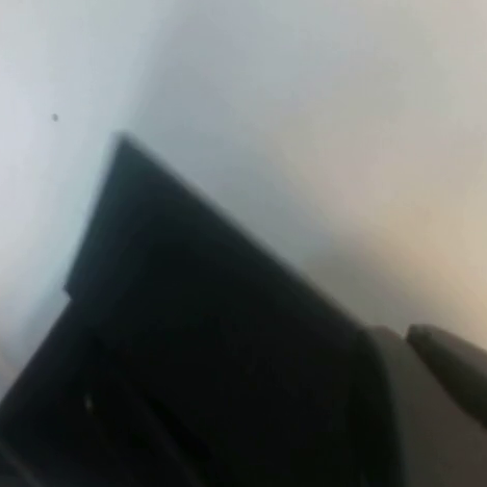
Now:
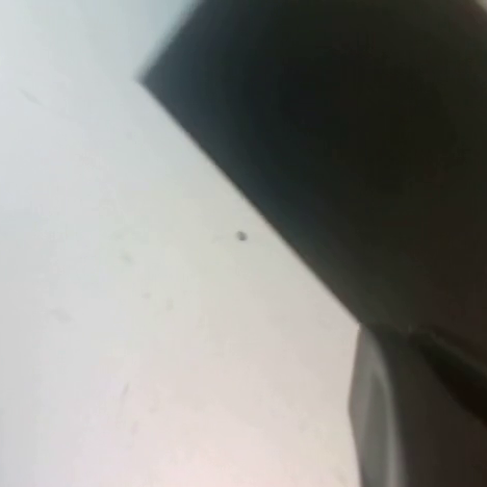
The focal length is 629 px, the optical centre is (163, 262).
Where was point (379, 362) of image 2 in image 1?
on the gripper
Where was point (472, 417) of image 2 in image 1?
on the gripper
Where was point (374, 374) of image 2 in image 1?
on the gripper
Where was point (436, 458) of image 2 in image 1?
on the gripper
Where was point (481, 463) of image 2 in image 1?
on the gripper
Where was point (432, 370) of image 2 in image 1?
on the gripper
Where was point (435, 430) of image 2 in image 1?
on the gripper
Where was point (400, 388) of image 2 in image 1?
on the gripper
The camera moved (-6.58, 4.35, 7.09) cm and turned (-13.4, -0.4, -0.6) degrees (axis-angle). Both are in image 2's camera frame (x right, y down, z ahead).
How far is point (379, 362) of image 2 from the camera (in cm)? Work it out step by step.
Match in image 1: it moves with the camera, so can't triangulate
Depth by eye ≈ 10.3 cm
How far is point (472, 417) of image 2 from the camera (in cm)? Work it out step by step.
Match in image 1: it moves with the camera, so can't triangulate
Depth by eye ≈ 7.8 cm
